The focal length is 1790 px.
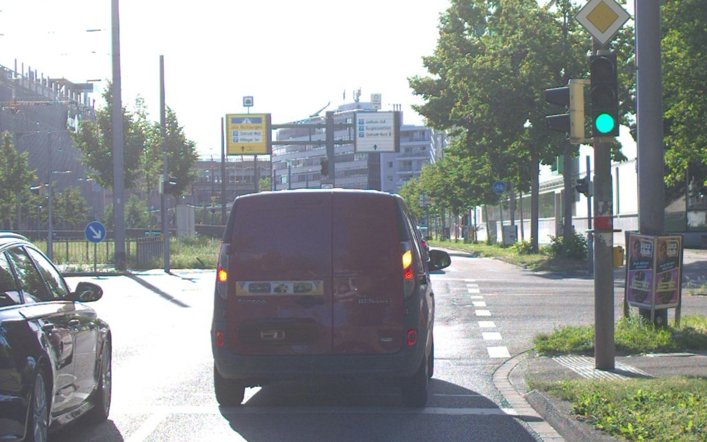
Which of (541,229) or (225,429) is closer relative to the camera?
(225,429)

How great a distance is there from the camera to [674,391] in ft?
46.3

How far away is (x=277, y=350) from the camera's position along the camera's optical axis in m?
13.8

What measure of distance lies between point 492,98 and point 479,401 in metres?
43.6

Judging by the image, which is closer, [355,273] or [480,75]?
[355,273]

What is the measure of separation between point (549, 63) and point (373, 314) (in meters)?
42.0

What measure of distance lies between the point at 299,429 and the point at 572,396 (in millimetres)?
2310

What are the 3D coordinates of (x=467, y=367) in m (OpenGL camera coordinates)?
(1.22, -1.56, -19.08)

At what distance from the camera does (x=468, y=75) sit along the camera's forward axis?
5694 centimetres

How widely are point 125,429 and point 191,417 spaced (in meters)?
0.96

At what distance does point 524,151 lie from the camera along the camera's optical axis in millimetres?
77691

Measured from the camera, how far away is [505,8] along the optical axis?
68.2 metres

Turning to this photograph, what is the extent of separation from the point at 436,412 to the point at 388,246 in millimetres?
1470

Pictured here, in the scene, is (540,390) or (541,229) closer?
(540,390)

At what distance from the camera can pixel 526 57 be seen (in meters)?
58.1

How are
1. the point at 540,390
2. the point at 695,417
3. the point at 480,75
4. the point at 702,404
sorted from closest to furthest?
the point at 695,417, the point at 702,404, the point at 540,390, the point at 480,75

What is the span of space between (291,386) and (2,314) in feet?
16.5

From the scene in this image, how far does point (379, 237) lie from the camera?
547 inches

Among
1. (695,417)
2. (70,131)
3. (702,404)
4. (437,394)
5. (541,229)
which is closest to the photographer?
(695,417)

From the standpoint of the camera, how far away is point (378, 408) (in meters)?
14.6

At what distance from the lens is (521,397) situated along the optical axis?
628 inches

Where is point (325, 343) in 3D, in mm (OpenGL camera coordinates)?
(-215, -945, -13841)

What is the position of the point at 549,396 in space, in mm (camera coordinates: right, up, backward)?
(1609, -1430, -14689)
